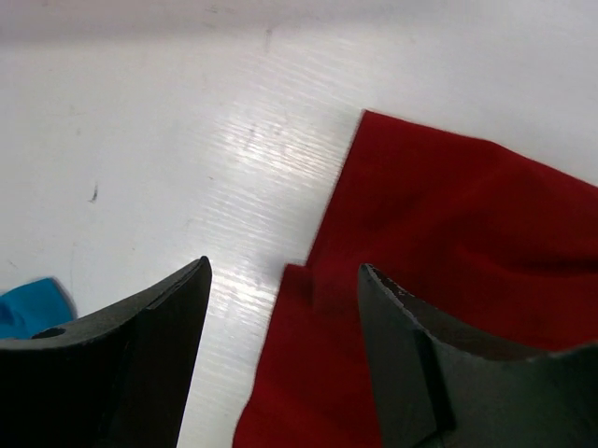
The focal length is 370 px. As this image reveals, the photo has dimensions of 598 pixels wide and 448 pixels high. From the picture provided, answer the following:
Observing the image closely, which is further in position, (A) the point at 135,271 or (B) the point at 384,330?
(A) the point at 135,271

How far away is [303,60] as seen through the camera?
0.21m

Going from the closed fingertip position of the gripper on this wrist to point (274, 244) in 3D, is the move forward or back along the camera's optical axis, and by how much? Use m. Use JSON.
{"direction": "forward", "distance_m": 0.070}

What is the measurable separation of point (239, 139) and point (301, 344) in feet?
0.42

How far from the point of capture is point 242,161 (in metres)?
0.22

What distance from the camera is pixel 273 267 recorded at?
0.22 meters

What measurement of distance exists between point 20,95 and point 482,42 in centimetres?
28.1

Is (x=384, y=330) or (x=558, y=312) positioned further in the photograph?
(x=558, y=312)

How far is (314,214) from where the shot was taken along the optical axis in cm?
21.5

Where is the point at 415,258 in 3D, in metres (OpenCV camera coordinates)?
(0.066, 0.018, 0.204)

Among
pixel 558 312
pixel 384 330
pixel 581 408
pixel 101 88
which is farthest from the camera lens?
pixel 101 88

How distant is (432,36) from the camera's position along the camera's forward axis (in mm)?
200

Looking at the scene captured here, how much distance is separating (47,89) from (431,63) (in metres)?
0.23

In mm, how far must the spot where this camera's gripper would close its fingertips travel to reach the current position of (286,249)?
70

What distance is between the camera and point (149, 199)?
0.23 meters

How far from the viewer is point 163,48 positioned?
21.8 centimetres

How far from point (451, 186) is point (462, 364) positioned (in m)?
0.16

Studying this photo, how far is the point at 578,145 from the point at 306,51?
0.16 metres

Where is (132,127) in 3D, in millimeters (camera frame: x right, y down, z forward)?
(-102, -61, 224)

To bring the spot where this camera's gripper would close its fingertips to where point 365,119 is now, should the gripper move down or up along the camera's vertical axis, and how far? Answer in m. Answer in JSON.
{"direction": "up", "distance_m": 0.078}

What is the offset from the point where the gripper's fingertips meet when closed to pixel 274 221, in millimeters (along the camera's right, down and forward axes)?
(-8, -21, 69)

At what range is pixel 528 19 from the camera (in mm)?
194

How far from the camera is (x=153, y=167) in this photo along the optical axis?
0.738ft

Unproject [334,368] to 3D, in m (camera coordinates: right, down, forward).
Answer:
(0.022, 0.084, 0.215)

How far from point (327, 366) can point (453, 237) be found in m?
0.10

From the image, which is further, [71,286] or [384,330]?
[71,286]

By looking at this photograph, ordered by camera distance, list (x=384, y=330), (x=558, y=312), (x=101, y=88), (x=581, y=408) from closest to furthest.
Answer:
(x=581, y=408) → (x=384, y=330) → (x=558, y=312) → (x=101, y=88)
